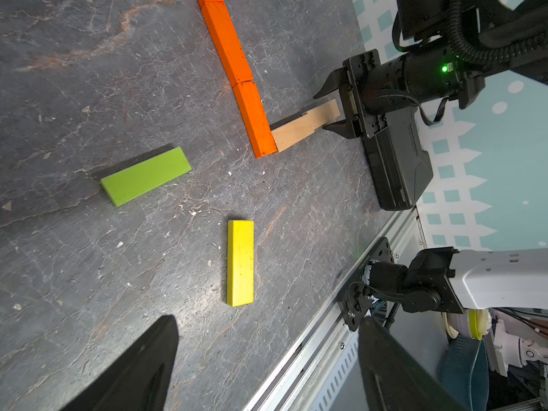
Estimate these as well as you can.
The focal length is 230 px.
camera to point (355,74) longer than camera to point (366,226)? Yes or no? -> no
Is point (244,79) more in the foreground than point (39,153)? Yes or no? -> no
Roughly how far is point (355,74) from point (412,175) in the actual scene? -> ~286mm
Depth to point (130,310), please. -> ~200mm
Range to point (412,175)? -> ~494mm
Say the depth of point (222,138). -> ~272mm
